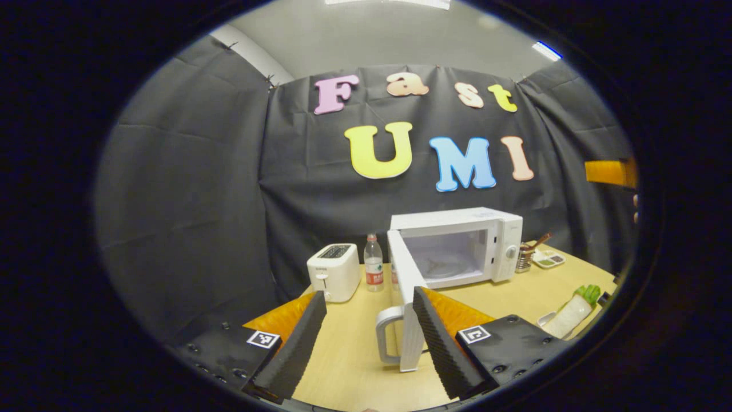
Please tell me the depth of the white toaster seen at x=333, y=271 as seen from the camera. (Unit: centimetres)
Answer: Looking through the camera, the white toaster seen at x=333, y=271 is about 52.8 centimetres away.
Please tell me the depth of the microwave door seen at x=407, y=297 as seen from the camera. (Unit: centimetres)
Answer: Looking through the camera, the microwave door seen at x=407, y=297 is about 17.6 centimetres away.
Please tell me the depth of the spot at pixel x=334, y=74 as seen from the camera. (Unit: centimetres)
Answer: Looking through the camera, the spot at pixel x=334, y=74 is about 93.6 centimetres away.
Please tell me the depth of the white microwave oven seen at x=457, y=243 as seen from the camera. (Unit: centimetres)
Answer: Looking through the camera, the white microwave oven seen at x=457, y=243 is about 69.4 centimetres away.
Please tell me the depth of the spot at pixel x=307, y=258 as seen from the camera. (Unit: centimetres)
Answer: Looking through the camera, the spot at pixel x=307, y=258 is about 93.4 centimetres away.
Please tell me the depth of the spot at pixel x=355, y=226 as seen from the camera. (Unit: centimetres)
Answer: Looking through the camera, the spot at pixel x=355, y=226 is about 87.9 centimetres away.
